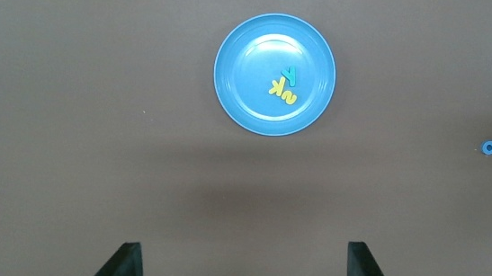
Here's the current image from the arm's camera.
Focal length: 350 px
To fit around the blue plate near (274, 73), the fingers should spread 19.7 cm.
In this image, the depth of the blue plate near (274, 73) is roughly 58.2 cm.
